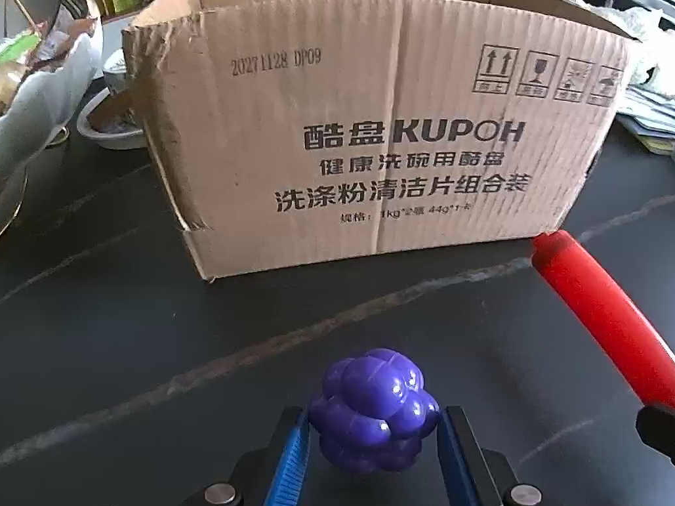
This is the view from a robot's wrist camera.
Q: A vertical partition drawn in the image halfway between the purple grape toy and the red tube splits the picture in two. Which part holds the red tube: left or right?
A: right
Q: Which way do you tap the purple grape toy, right or left in this view, to open the gap between it and the red tube?
A: left
